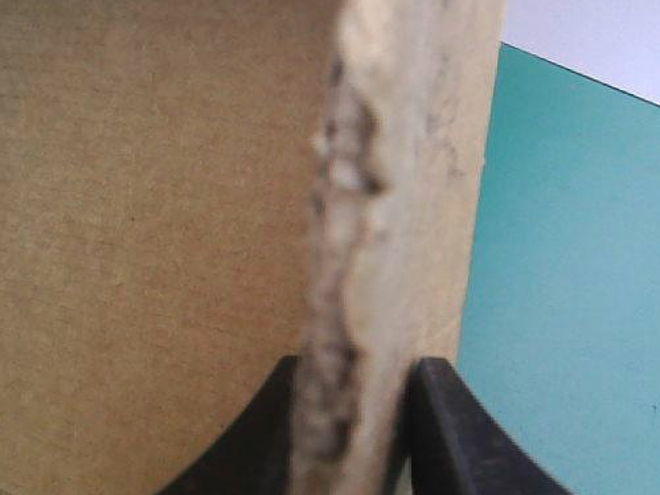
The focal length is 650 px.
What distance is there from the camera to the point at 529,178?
47.2 centimetres

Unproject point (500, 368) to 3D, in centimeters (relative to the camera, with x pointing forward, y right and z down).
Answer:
(41.5, 10.9, 7.7)

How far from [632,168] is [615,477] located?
21.4 centimetres

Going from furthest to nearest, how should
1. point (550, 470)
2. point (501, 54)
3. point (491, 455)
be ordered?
point (501, 54), point (550, 470), point (491, 455)

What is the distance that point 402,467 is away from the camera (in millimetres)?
122

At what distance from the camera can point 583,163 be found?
47.0 cm

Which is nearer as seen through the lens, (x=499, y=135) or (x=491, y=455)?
(x=491, y=455)

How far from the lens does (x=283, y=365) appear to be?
11.4cm

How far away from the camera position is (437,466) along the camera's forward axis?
0.309ft

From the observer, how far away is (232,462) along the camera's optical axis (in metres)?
0.084

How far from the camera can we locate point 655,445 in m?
0.381

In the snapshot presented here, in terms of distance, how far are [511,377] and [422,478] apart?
1.061ft

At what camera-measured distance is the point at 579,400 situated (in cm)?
39.8

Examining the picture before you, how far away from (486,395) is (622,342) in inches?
3.66

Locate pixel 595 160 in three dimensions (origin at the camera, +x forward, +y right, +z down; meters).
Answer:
(0.469, 0.194, -0.063)

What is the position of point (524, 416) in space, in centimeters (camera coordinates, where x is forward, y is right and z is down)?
(39.9, 11.9, 10.3)

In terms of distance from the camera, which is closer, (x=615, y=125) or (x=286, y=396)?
(x=286, y=396)

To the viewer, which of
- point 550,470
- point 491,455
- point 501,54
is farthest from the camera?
point 501,54

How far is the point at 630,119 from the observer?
47.9cm

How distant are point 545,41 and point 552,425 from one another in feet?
0.997

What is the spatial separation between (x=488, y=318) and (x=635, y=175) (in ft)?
0.498

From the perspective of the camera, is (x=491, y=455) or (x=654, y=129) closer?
(x=491, y=455)

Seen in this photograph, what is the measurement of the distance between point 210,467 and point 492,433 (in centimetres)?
3.9
